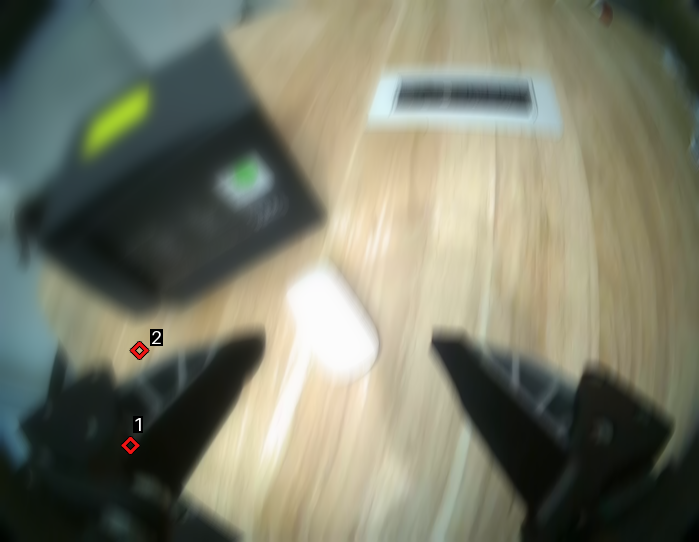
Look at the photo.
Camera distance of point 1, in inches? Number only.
1.7
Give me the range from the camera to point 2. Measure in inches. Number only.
12.1
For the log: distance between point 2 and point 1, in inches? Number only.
13.8
